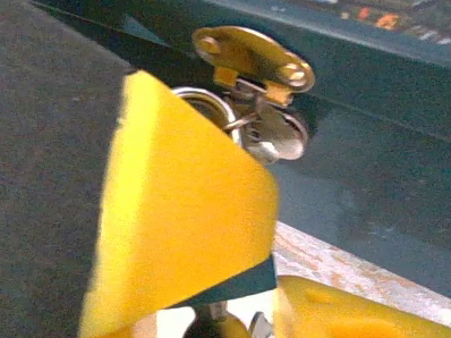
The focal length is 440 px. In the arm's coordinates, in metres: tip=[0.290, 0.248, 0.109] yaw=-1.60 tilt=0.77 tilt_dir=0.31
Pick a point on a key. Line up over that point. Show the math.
Key: at (219, 335)
Where the gripper would land: (216, 299)
Error right in the image ≈ 0.002 m
Error up in the image ≈ -0.006 m
Image right, in the arm's axes = (cos(yaw), sin(yaw)) = (cos(-1.60), sin(-1.60)) = (-0.029, -1.000)
Image up, in the arm's axes = (-sin(yaw), cos(yaw)) = (1.000, -0.029)
Move = error right × image right + error up × image up = 0.002 × (-0.029, -1.000) + (-0.006) × (1.000, -0.029) = (-0.006, -0.002) m
New position = tip + move = (0.290, 0.248) + (-0.006, -0.002) = (0.284, 0.246) m
Distance to move = √((-0.006)² + (-0.002)²) = 0.006 m
Lined up before moving (within 0.02 m)? 0.006 < 0.02, so yes
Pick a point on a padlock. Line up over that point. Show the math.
Padlock: at (269, 129)
Where the gripper would land: (216, 299)
Error right in the image ≈ 0.013 m
Error up in the image ≈ 0.035 m
Image right, in the arm's axes = (cos(yaw), sin(yaw)) = (cos(-1.60), sin(-1.60)) = (-0.029, -1.000)
Image up, in the arm's axes = (-sin(yaw), cos(yaw)) = (1.000, -0.029)
Move = error right × image right + error up × image up = 0.013 × (-0.029, -1.000) + 0.035 × (1.000, -0.029) = (0.035, -0.014) m
New position = tip + move = (0.290, 0.248) + (0.035, -0.014) = (0.325, 0.234) m
Distance to move = √(0.035² + (-0.014)²) = 0.038 m
Lined up before moving (within 0.02 m)? 0.038 ≥ 0.02, so no
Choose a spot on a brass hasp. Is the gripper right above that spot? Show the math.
Brass hasp: at (252, 62)
Where the gripper would land: (216, 299)
Error right in the image ≈ 0.013 m
Error up in the image ≈ 0.046 m
Image right, in the arm's axes = (cos(yaw), sin(yaw)) = (cos(-1.60), sin(-1.60)) = (-0.029, -1.000)
Image up, in the arm's axes = (-sin(yaw), cos(yaw)) = (1.000, -0.029)
Move = error right × image right + error up × image up = 0.013 × (-0.029, -1.000) + 0.046 × (1.000, -0.029) = (0.046, -0.014) m
New position = tip + move = (0.290, 0.248) + (0.046, -0.014) = (0.336, 0.234) m
Distance to move = √(0.046² + (-0.014)²) = 0.048 m
Lined up (within 0.02 m)? 0.048 ≥ 0.02, so no
